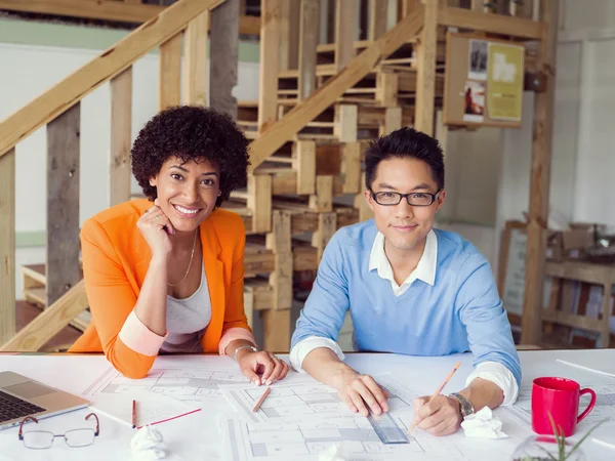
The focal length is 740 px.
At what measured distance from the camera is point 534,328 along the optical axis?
4941mm

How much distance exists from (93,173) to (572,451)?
4.15 metres

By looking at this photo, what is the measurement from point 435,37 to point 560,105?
1.74 m

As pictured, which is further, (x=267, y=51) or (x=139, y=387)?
(x=267, y=51)

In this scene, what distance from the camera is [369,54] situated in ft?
13.1

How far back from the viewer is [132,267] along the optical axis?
80.8 inches

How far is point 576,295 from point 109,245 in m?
3.83

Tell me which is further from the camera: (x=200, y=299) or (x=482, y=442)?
(x=200, y=299)

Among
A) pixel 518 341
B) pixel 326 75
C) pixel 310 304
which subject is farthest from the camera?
pixel 518 341

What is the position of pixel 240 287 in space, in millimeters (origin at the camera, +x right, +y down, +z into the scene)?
(-209, 177, 2314)

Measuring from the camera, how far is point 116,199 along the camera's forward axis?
311 cm

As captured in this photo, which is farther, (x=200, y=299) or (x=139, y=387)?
(x=200, y=299)

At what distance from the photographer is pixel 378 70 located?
4047 mm

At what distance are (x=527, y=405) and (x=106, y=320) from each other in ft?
3.52

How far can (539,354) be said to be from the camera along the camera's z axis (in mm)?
2127

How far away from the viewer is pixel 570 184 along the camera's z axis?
5406 mm

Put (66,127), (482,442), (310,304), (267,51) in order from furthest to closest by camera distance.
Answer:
(267,51), (66,127), (310,304), (482,442)

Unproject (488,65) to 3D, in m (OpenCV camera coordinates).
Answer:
(1.05, -0.96, 4.30)

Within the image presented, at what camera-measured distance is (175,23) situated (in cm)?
320

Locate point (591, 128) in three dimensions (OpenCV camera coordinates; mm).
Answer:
(2017, -723, 5270)

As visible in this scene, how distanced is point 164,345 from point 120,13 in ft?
10.3

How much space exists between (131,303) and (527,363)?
1.09 m

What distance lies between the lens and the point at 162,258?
1956mm
